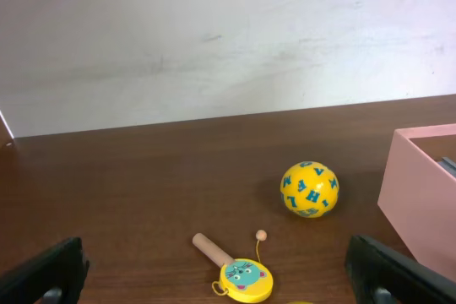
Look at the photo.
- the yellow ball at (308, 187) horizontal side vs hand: right
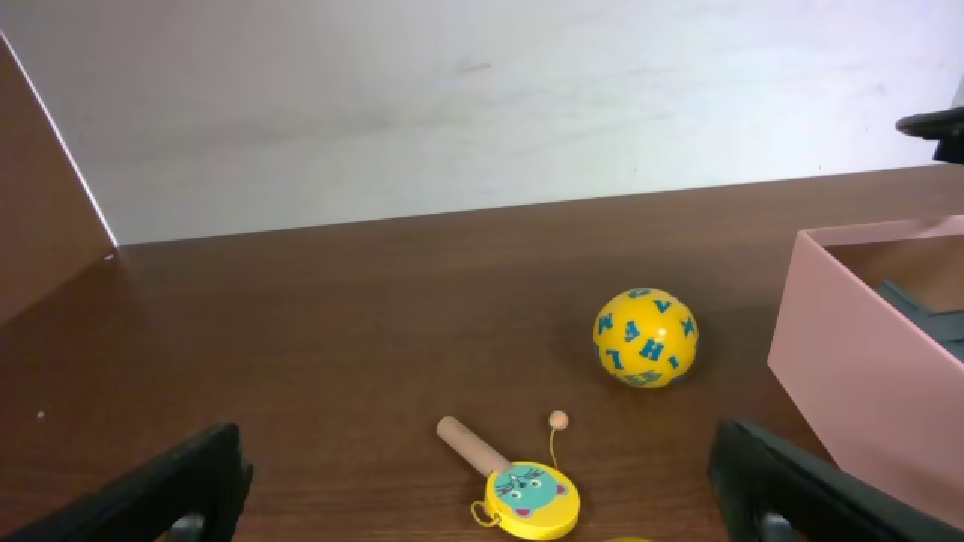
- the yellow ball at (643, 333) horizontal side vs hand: right
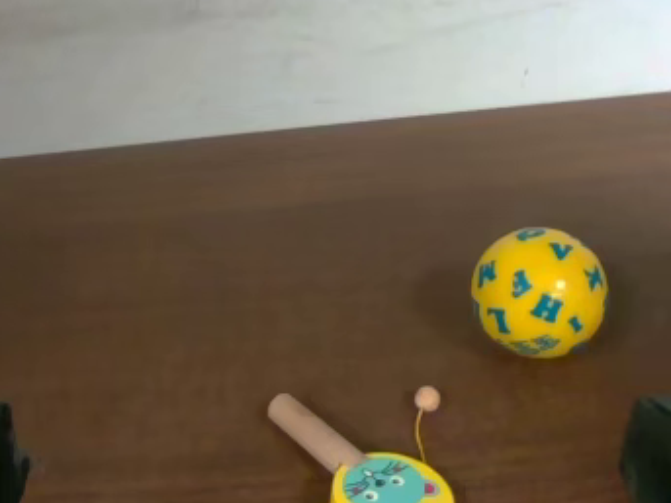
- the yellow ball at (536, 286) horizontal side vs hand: right
